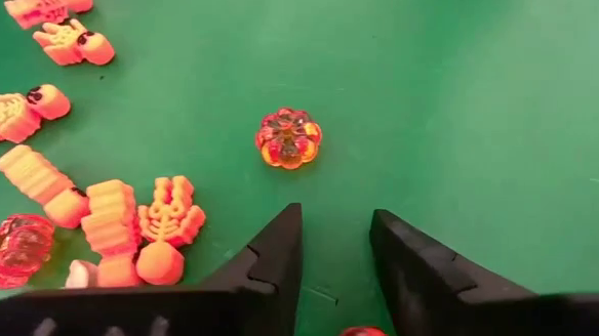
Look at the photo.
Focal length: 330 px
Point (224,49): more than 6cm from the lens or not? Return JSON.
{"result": true}
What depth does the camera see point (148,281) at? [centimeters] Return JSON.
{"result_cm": 10}
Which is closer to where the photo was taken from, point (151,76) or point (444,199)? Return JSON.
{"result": "point (444,199)"}
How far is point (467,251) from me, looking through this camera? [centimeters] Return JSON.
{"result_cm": 10}
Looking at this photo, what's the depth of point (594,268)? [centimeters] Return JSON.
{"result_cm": 9}
